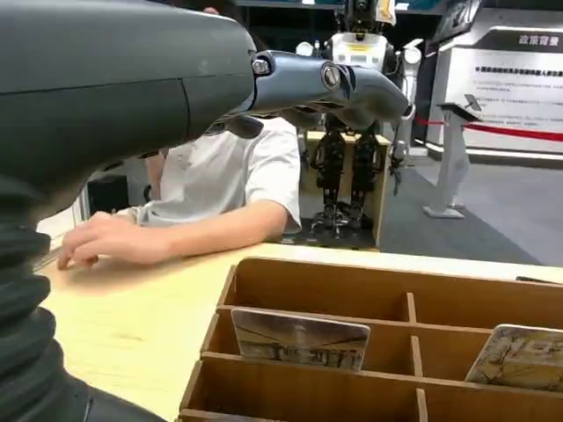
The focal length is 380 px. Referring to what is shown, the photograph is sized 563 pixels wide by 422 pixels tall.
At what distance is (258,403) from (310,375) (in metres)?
0.029

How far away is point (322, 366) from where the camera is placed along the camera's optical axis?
15.2 cm

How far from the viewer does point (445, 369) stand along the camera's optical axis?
0.165 m

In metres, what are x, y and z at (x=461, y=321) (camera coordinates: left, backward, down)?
(-0.091, -0.183, 0.056)

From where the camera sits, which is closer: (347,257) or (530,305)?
(530,305)

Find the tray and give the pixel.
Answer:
[423, 352]

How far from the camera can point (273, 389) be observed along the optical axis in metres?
0.158

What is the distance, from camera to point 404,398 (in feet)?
0.484

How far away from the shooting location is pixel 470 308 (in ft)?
0.593

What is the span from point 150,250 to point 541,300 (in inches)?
17.53

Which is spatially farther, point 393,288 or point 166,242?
point 166,242

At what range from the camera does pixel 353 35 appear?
1.851 m

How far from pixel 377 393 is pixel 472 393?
1.46 inches

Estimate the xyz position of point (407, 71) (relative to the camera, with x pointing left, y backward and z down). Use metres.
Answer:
(-0.649, -1.891, -0.717)

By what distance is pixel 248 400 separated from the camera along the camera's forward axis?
6.39 inches

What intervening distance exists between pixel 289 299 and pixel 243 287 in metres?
0.025

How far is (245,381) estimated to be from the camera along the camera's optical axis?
0.159m

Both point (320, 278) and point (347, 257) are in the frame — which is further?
point (347, 257)
